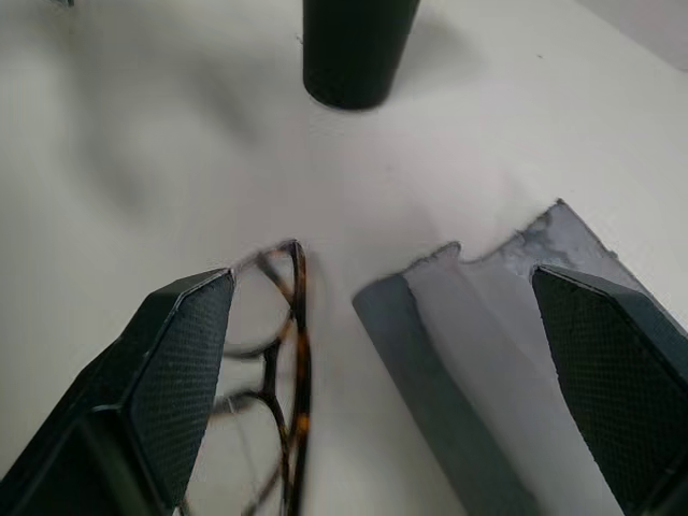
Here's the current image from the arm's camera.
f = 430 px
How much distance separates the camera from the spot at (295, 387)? 0.176 m
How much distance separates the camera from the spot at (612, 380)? 0.071 m
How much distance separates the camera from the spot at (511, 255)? 0.219 m
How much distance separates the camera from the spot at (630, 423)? 0.066 m
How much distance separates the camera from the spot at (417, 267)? 0.211 m
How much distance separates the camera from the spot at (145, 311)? 0.071 m
